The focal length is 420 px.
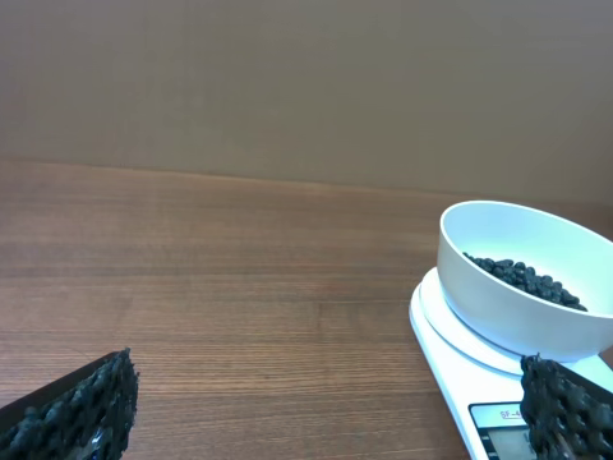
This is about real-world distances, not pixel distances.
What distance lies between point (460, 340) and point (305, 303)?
141mm

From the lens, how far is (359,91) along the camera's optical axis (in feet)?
1.870

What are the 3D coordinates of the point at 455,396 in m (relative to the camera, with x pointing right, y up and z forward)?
(0.105, -0.117, 0.283)

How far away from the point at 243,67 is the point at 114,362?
20.23 inches

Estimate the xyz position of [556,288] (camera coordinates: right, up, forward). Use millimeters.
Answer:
(227, -53, 358)

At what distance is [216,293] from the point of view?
384 millimetres

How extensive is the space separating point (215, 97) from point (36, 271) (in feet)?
0.984

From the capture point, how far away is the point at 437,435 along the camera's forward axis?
27.9cm

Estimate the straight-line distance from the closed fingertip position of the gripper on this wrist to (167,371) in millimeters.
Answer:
244

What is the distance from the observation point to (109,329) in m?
0.334

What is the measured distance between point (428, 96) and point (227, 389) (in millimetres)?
476

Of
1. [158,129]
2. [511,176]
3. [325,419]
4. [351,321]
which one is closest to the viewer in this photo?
[325,419]

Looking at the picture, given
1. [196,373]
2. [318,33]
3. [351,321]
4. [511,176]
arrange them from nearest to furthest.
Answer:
[196,373], [351,321], [318,33], [511,176]

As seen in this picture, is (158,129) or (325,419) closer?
(325,419)

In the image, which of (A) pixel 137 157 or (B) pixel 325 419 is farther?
(A) pixel 137 157

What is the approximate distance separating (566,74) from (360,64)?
31.1 centimetres

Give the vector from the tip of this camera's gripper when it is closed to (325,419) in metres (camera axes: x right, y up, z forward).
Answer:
(0.007, -0.096, 0.187)

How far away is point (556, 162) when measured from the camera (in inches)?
25.69

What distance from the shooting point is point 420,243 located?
51.0cm

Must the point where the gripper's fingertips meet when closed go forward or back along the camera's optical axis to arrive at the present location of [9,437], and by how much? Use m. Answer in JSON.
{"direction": "back", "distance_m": 0.031}

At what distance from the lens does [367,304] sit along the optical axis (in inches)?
15.54

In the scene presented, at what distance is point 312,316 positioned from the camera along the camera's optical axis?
37.2 cm

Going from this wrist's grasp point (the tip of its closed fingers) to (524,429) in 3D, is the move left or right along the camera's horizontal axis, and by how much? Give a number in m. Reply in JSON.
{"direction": "right", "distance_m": 0.140}

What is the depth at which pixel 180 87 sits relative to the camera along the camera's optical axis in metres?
0.550

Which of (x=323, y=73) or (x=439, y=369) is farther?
(x=323, y=73)

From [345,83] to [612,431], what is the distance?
551 millimetres

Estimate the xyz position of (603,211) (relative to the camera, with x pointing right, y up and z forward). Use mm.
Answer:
(524, 33, 687)
